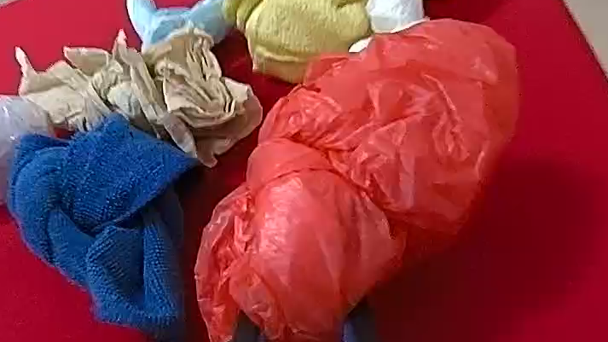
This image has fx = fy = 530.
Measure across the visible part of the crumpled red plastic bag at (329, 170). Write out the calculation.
True size ≈ 5.0 cm
Endpoints: (266, 115), (426, 254)
Apparent size = √((426 − 266)² + (254 − 115)²) = 212 px
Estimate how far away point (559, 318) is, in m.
0.132
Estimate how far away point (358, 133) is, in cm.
10.9
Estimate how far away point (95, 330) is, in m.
0.171
